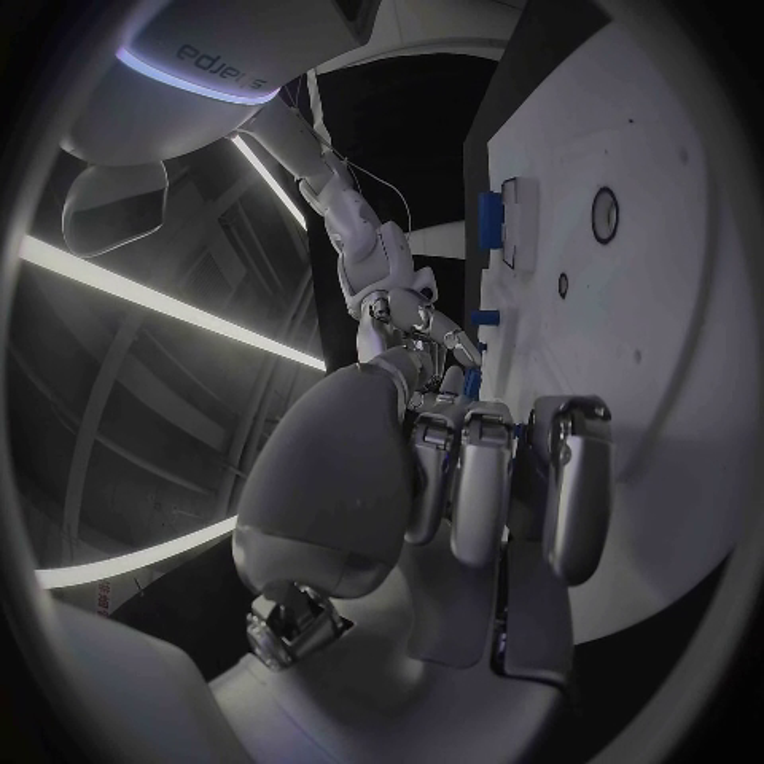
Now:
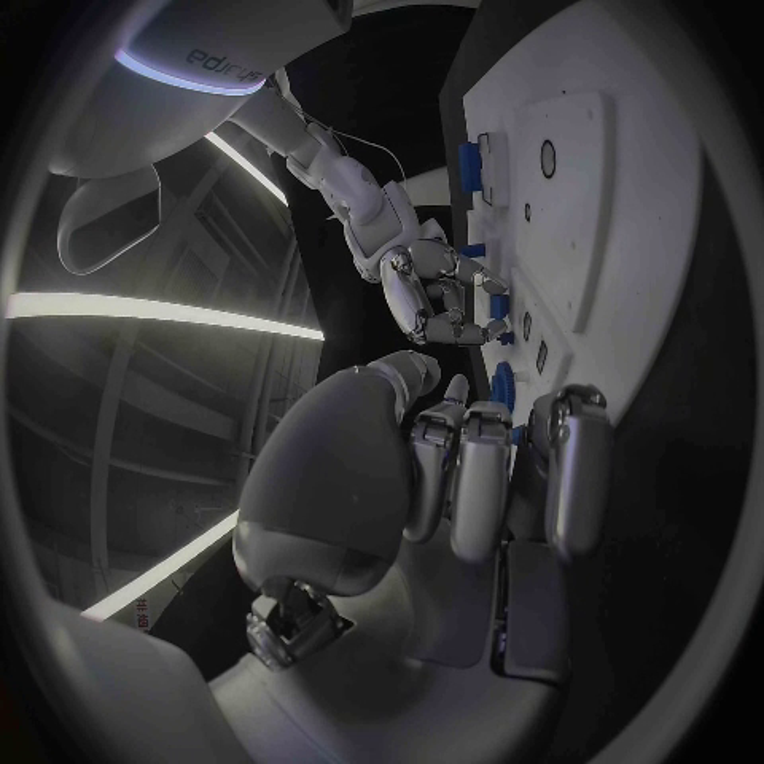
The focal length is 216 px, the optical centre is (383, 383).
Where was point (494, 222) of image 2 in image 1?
[512, 287]
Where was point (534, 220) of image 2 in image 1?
[571, 297]
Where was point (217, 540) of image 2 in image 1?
[192, 547]
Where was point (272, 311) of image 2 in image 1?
[280, 332]
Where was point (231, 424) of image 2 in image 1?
[223, 435]
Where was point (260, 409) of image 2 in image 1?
[254, 427]
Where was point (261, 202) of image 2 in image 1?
[284, 223]
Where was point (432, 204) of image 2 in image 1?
[441, 255]
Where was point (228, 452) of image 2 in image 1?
[215, 462]
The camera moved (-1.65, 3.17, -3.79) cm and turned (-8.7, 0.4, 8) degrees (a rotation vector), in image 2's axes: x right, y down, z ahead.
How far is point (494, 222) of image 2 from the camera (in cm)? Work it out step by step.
Match in image 1: (512, 287)
Lens distortion: too large to triangulate
Depth ≈ 21.2 cm
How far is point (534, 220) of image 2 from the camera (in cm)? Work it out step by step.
Match in image 1: (571, 297)
Lens distortion: too large to triangulate
Depth ≈ 11.7 cm
